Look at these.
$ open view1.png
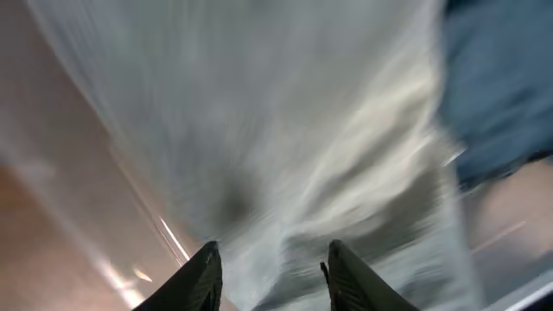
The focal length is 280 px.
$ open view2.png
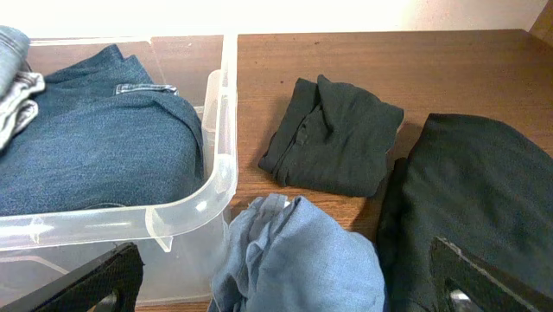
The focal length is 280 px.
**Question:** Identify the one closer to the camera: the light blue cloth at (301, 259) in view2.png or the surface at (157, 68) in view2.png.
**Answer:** The light blue cloth at (301, 259) in view2.png is closest.

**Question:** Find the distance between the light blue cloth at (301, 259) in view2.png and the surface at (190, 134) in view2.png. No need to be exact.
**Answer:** Straight line: 147 millimetres.

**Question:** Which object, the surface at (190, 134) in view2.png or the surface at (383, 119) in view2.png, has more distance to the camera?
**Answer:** It's the surface at (383, 119) in view2.png.

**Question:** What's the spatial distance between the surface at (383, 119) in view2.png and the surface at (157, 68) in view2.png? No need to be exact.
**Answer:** ~276 millimetres

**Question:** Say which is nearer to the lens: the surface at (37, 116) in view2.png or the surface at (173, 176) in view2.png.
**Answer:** Looks like the surface at (173, 176) in view2.png.

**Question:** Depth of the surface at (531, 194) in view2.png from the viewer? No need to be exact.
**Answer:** Depth: 220 millimetres.

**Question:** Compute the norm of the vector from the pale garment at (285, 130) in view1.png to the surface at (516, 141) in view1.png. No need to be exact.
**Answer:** About 182 millimetres, straight-line.

